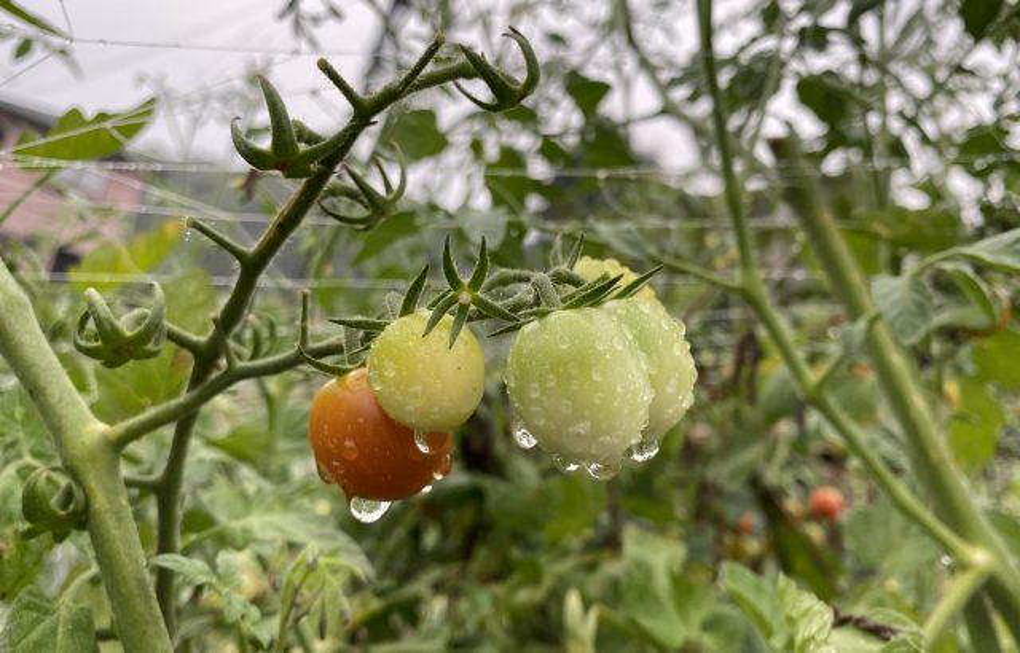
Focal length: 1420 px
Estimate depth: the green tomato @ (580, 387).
Maybe 25.6 cm.

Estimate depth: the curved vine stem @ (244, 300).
Maybe 28.6 cm.

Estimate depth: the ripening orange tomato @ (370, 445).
Maybe 28.2 cm.

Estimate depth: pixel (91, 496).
Maybe 28.9 cm.

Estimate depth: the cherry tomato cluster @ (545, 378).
Maybe 25.7 cm.

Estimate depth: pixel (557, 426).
Maybe 25.8 cm.

